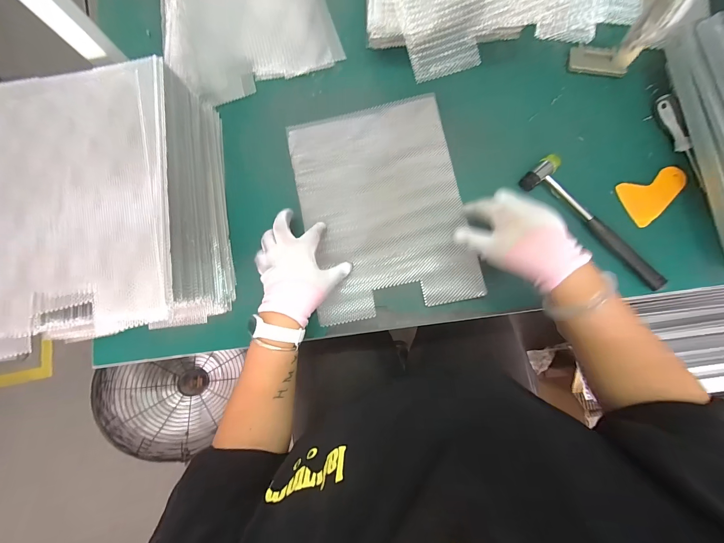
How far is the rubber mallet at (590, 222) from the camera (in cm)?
45.3
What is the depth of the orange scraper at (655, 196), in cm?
46.4
